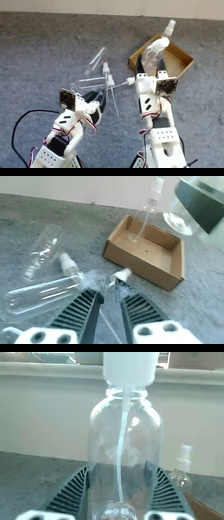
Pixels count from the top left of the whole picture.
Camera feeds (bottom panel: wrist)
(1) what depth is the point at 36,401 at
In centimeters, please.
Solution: 44.9
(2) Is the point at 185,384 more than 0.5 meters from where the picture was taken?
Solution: no
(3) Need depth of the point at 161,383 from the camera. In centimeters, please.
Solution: 37.7
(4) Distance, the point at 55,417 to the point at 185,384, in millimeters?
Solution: 354
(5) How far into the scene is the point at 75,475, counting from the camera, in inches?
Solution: 5.1
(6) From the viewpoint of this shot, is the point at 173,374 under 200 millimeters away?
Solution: no
